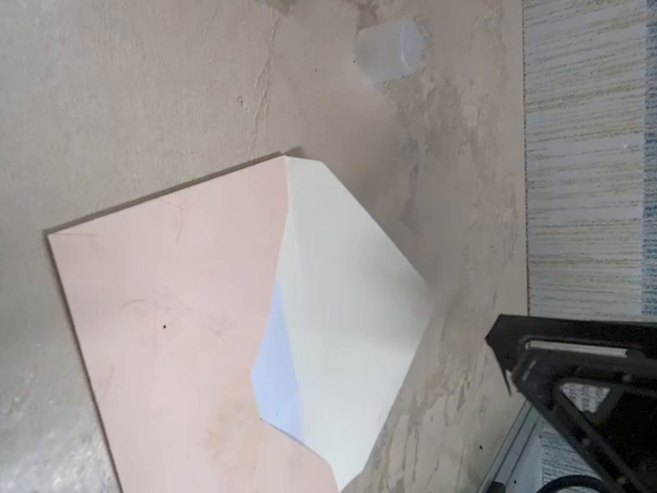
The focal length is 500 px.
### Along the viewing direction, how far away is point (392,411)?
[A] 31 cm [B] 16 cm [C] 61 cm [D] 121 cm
A

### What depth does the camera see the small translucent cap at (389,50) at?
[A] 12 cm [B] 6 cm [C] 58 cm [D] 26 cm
D

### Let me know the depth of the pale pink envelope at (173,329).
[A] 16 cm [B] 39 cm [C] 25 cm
A

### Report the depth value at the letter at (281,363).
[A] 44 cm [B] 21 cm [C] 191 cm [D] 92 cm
B

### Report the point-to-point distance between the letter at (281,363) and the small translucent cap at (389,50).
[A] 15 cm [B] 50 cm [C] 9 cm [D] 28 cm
A

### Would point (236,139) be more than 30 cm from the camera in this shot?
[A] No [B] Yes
A

